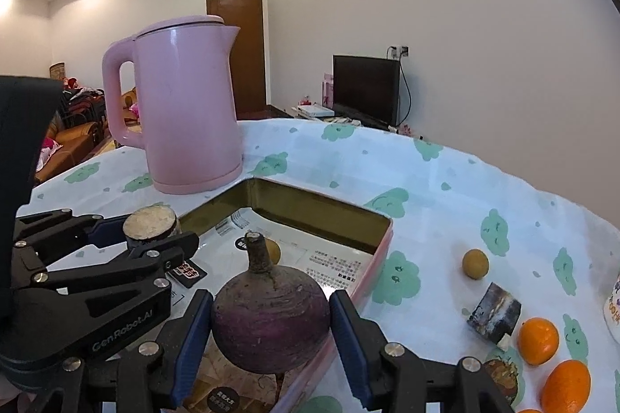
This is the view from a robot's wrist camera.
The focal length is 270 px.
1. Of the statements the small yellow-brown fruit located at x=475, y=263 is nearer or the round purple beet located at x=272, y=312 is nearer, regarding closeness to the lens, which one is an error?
The small yellow-brown fruit is nearer
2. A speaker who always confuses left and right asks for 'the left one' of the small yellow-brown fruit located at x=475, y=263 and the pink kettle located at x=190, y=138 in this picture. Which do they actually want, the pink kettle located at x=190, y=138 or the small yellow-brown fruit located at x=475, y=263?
The small yellow-brown fruit
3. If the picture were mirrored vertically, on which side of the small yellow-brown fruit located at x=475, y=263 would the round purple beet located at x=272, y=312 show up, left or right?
Left
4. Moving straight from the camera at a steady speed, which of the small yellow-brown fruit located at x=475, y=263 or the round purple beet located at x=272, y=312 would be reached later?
The small yellow-brown fruit
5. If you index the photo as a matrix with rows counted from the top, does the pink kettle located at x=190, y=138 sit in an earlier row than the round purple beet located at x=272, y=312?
Yes
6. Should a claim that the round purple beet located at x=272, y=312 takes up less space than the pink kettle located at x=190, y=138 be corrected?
No
